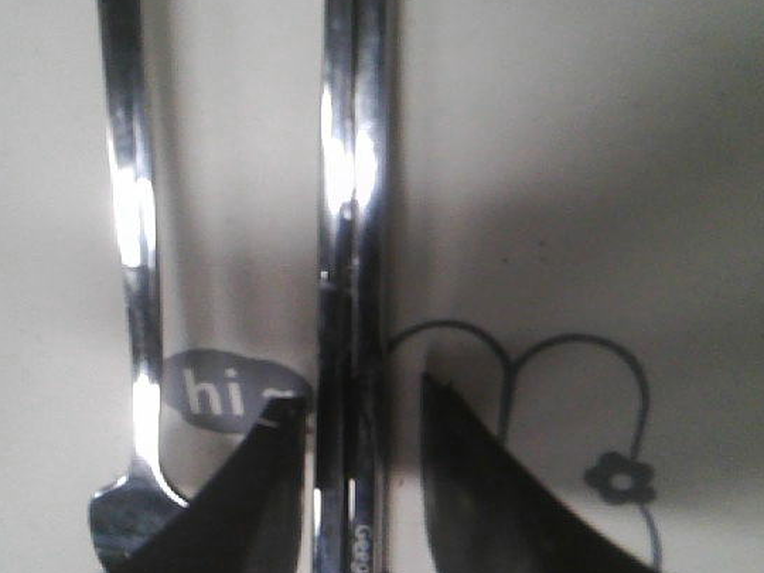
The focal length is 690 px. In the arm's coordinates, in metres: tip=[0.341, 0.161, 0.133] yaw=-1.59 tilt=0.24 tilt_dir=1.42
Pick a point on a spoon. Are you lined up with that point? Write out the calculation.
Spoon: at (130, 508)
Where the gripper would land: (385, 415)
Gap right in the image ≈ -0.048 m
Gap up in the image ≈ -0.019 m
Image right, in the arm's axes = (cos(yaw), sin(yaw)) = (cos(-1.59), sin(-1.59)) = (-0.019, -1.000)
Image up, in the arm's axes = (-sin(yaw), cos(yaw)) = (1.000, -0.019)
Move = gap right · image right + gap up · image up = -0.048 · (-0.019, -1.000) + (-0.019) · (1.000, -0.019) = (-0.018, 0.048) m
Goal = tip + move = (0.341, 0.161) + (-0.018, 0.048) = (0.323, 0.209) m
Length of the move = √((-0.018)² + 0.048²) = 0.051 m
Lined up (within 0.02 m)? 0.051 ≥ 0.02, so no
